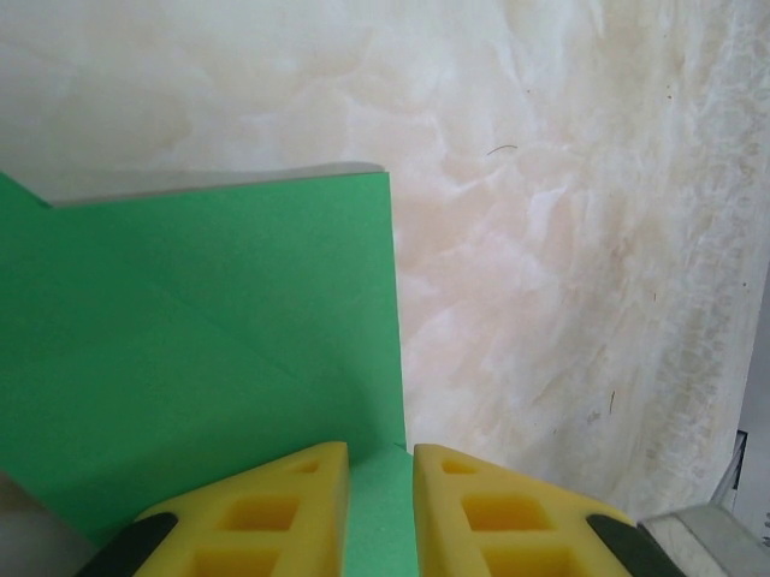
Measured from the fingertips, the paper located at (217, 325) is 4.5 centimetres away.
